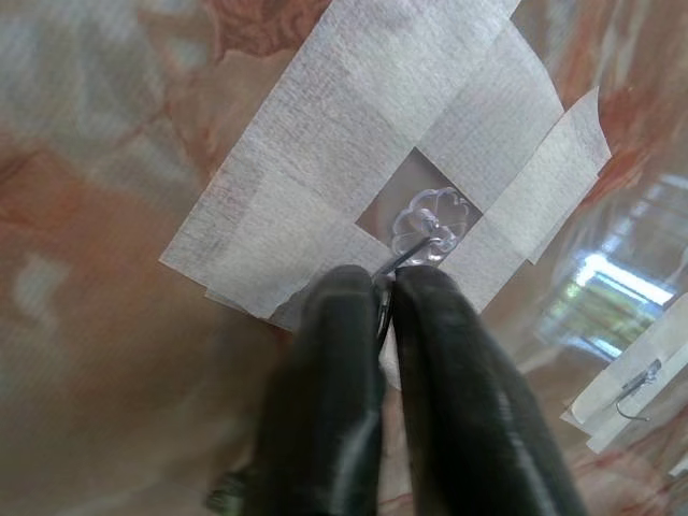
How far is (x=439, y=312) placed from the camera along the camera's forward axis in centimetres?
8.3

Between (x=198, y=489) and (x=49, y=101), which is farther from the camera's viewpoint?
(x=198, y=489)

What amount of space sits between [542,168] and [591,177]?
0.022m

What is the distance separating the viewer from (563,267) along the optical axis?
0.148 metres

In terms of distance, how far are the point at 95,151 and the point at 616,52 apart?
0.122 meters

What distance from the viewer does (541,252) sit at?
0.450 ft

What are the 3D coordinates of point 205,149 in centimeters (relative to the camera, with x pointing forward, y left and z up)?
(8.1, 2.6, 1.9)

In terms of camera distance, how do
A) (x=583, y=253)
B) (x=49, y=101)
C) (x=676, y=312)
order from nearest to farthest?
(x=49, y=101)
(x=583, y=253)
(x=676, y=312)

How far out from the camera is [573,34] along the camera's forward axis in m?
0.102

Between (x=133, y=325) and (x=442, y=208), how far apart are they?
0.254 feet

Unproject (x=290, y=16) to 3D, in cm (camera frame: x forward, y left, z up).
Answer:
(7.7, 0.9, 4.3)

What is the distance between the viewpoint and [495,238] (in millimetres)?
124

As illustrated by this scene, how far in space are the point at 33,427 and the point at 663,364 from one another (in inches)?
11.31

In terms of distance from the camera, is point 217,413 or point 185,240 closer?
point 185,240

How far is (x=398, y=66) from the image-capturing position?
0.090 meters

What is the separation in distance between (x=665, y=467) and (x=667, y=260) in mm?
292

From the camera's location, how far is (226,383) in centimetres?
10.9

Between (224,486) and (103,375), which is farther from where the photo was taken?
(224,486)

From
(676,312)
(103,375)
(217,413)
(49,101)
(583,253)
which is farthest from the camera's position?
(676,312)

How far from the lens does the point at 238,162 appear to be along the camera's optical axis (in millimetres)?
85

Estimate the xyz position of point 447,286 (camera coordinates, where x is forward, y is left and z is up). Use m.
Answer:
(0.096, -0.023, -0.007)

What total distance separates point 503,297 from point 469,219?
0.128 feet

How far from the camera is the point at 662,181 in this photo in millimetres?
145
